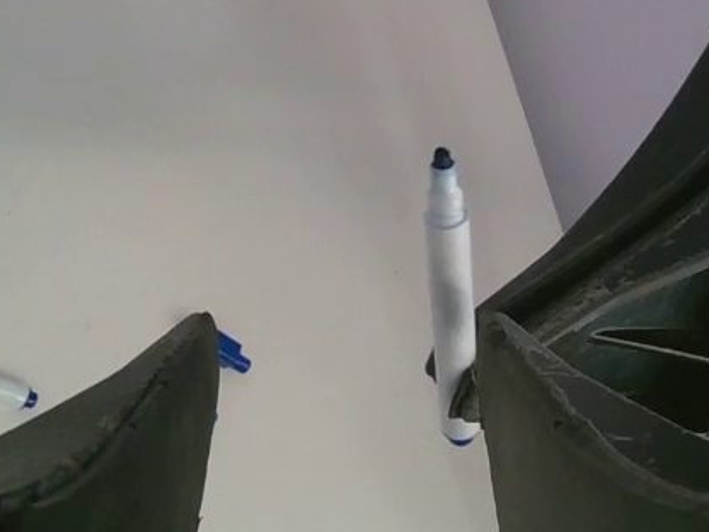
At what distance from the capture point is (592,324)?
0.571 feet

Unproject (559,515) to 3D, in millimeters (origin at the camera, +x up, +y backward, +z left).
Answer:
(-30, -90, -25)

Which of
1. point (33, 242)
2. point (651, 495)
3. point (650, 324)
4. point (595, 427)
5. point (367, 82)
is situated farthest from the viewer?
point (367, 82)

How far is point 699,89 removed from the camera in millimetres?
192

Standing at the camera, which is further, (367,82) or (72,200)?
(367,82)

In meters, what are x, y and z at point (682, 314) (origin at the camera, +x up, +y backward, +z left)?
(-0.013, -0.191, -0.086)

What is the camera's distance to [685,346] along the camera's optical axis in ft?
0.63

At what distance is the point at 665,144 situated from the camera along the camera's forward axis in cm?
19.1

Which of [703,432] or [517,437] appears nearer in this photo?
[517,437]

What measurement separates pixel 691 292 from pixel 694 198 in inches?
0.96

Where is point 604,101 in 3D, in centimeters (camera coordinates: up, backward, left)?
(18.9, -83.1, -28.6)

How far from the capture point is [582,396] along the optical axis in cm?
9.8

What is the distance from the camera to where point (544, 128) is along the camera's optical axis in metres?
0.88

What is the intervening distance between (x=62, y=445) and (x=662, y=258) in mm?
142

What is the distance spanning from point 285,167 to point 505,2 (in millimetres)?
535

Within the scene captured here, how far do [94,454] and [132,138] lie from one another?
1.104 ft

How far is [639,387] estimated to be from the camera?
195 millimetres

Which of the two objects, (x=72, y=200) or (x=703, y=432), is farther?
(x=72, y=200)

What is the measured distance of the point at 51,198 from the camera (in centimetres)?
34.4

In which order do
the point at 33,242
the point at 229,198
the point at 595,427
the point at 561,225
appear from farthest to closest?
the point at 561,225 > the point at 229,198 > the point at 33,242 > the point at 595,427

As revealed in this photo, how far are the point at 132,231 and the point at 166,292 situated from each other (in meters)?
0.04

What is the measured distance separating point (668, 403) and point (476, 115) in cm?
56.6

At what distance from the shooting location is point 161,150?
1.325ft
